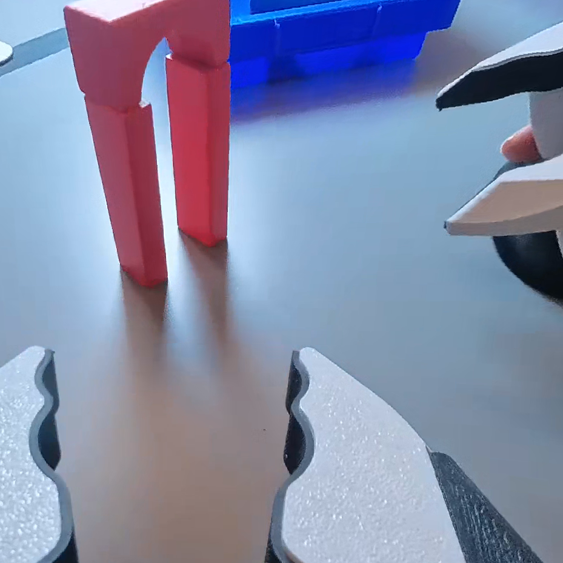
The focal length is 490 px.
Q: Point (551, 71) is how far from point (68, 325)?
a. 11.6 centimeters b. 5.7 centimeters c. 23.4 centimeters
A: c
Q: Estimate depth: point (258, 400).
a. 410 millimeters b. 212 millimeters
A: b
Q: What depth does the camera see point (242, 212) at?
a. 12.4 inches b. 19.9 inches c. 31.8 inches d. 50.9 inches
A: a
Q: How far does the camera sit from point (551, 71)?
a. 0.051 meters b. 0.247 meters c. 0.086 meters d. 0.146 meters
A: b
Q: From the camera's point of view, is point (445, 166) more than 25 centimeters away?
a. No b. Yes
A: b
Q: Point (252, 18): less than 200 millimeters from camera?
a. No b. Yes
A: a
